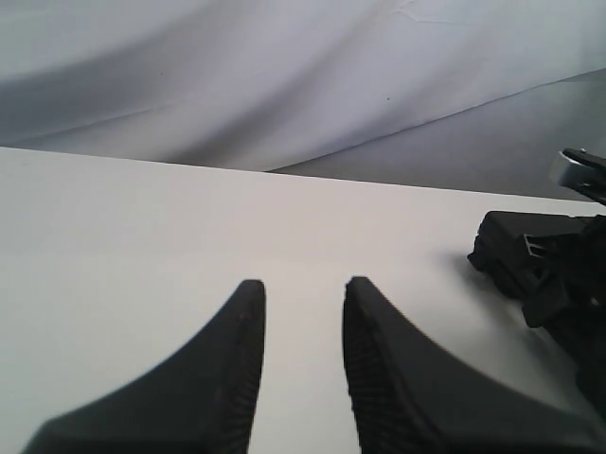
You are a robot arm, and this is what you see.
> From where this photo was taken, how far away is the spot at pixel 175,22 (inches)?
34.6 inches
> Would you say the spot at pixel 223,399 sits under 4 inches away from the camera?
yep
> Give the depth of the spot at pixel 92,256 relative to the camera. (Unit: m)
0.486 metres
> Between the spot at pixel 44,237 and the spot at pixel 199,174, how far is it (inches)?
9.3 inches
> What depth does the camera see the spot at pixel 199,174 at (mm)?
692 millimetres
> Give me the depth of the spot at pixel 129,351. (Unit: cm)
37.7 centimetres
